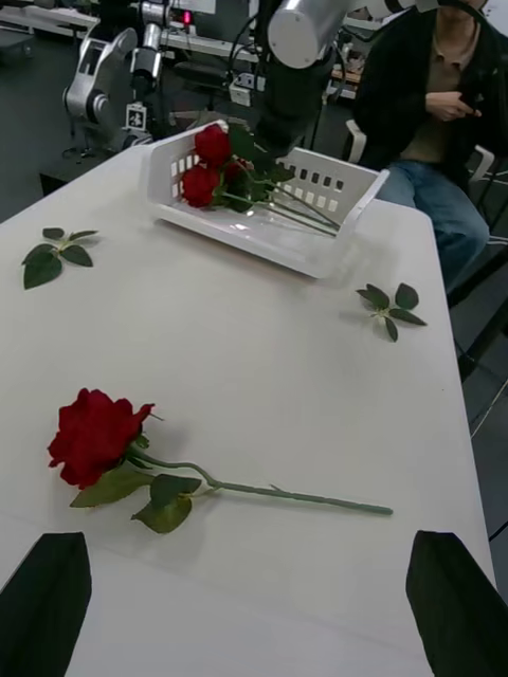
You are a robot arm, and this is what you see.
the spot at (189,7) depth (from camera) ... 2.45 m.
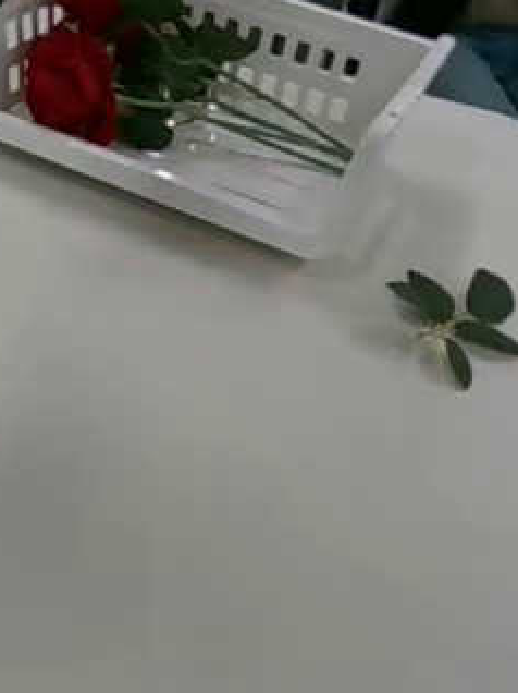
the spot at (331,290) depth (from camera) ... 0.66 m.
